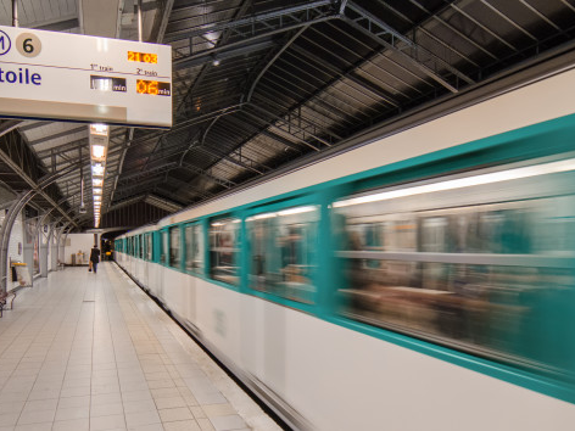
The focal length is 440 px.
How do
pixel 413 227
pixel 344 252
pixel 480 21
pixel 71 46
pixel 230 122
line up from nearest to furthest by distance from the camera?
1. pixel 413 227
2. pixel 344 252
3. pixel 71 46
4. pixel 480 21
5. pixel 230 122

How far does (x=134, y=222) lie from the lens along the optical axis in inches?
1753

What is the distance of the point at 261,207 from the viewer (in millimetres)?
4063

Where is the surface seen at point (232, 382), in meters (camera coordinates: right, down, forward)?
(-0.61, 1.86, 4.95)

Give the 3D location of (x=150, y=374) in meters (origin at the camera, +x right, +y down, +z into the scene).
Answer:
(-1.67, 1.94, 5.46)

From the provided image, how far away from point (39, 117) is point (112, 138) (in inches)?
458

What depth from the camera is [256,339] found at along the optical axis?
4.12m

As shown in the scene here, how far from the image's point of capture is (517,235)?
1.62 metres

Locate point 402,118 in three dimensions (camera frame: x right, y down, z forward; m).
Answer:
(0.61, -0.51, 2.34)

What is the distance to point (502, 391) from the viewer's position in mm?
1597

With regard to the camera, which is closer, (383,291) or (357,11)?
(383,291)

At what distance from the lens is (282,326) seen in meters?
3.55

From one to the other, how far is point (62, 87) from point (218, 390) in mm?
3290

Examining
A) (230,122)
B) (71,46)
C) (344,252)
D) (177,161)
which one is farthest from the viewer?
(177,161)

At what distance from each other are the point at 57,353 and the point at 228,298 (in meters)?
3.51

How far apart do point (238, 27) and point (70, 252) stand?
100 feet

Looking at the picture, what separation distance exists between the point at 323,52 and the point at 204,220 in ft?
28.8

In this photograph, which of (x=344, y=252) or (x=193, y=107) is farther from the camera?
(x=193, y=107)

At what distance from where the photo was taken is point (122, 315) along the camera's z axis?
1001 cm

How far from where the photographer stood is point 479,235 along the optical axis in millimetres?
1771

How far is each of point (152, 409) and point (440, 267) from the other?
349 cm

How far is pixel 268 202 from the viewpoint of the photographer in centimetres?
389

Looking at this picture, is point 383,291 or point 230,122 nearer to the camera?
point 383,291
